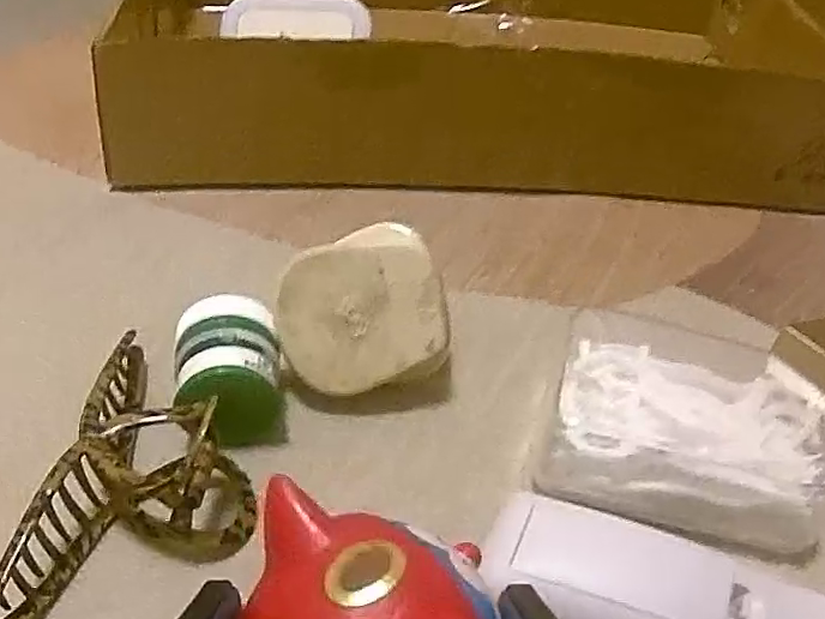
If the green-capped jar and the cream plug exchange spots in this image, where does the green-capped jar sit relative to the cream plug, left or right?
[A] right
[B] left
A
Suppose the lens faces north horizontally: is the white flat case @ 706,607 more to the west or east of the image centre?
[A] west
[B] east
B
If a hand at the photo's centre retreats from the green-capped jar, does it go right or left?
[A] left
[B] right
B
